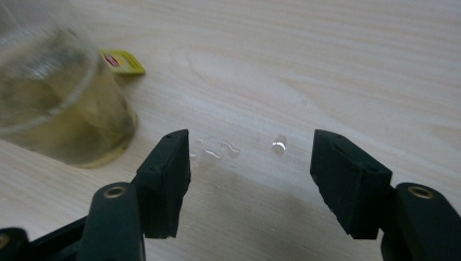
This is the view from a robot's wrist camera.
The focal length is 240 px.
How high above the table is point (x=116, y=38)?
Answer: About 0.0 centimeters
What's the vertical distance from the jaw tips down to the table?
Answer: About 1.8 centimeters
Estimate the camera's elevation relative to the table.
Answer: About 12.1 centimeters
